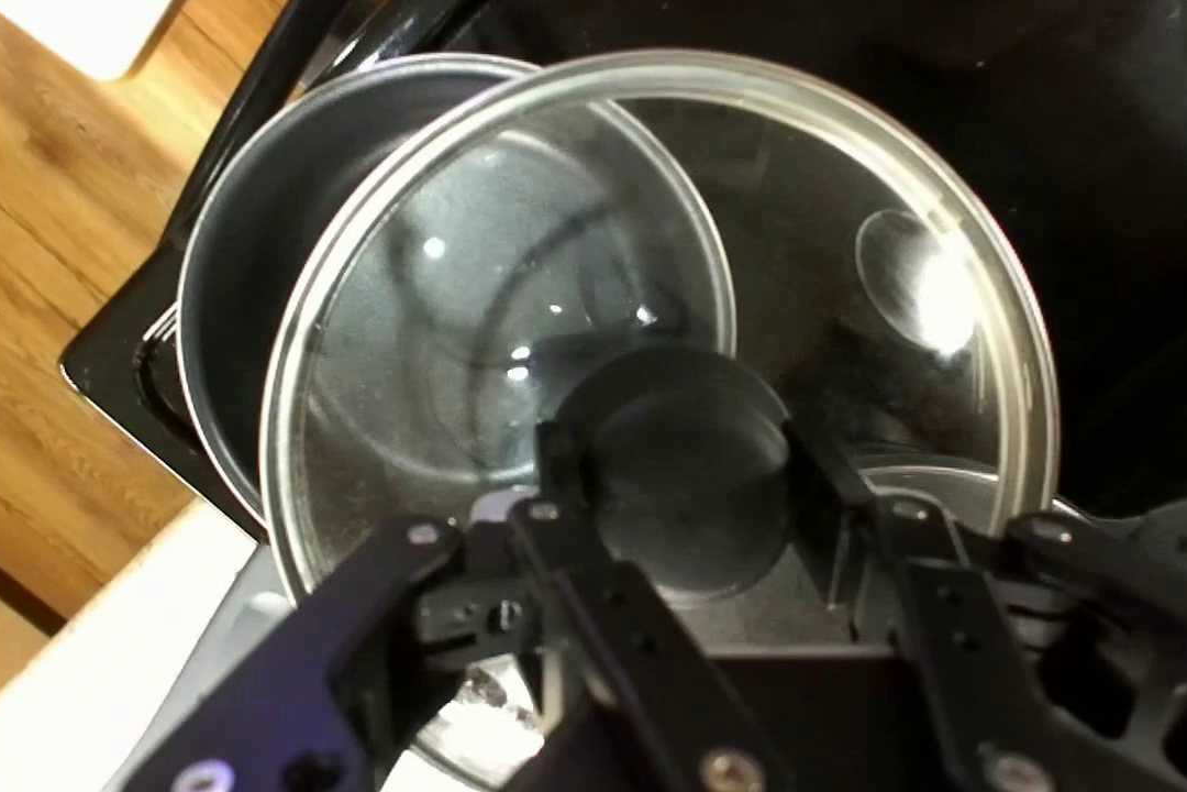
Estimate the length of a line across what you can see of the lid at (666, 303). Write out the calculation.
Physical span ≈ 17.7 cm
Endpoints: (278, 338), (1022, 272)
Apparent span = √((1022 − 278)² + (338 − 272)²) = 747 px
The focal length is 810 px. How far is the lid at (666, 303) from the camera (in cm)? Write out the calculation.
Distance = focal length × physical span ÷ apparent span = 810 × 17.7 ÷ 747 = 19.2 cm
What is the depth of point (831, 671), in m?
0.094
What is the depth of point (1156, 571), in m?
0.111
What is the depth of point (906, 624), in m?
0.097
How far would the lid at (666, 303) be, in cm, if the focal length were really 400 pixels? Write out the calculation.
Distance = focal length × physical span ÷ apparent span = 400 × 17.7 ÷ 747 = 9.5 cm
